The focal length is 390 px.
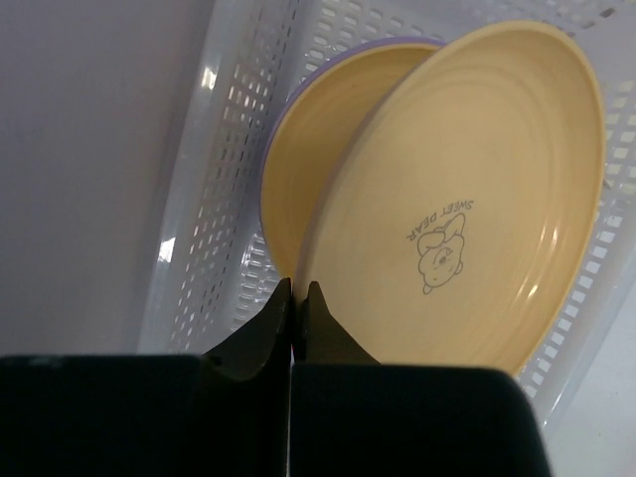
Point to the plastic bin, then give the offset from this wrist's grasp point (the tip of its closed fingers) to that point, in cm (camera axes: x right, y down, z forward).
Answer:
(224, 209), offset (-5.0, -3.7, 8.6)

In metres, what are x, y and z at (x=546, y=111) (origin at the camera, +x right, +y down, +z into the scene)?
(0.113, -0.063, 0.189)

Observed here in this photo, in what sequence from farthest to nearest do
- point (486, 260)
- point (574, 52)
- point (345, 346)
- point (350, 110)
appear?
point (350, 110), point (486, 260), point (574, 52), point (345, 346)

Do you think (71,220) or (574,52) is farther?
(71,220)

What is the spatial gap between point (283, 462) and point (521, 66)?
7.03 inches

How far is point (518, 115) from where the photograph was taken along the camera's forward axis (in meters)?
0.18

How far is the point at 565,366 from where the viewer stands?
14.77 inches

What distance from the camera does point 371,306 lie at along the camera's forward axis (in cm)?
18.0

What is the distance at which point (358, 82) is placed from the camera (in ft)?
0.76

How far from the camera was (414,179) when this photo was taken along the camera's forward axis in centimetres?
16.9

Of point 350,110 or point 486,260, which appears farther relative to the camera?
point 350,110

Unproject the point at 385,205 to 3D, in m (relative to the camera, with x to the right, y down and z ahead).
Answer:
(0.029, -0.015, 0.166)

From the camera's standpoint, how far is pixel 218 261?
0.26m

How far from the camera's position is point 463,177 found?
18.1cm

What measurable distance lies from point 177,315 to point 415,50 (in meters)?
0.20

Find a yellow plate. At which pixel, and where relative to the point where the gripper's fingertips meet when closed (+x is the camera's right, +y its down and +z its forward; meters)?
(467, 199), offset (0.079, -0.038, 0.038)

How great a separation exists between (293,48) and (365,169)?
0.484ft

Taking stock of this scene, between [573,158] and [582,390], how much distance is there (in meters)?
0.29

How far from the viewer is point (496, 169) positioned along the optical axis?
0.19 m
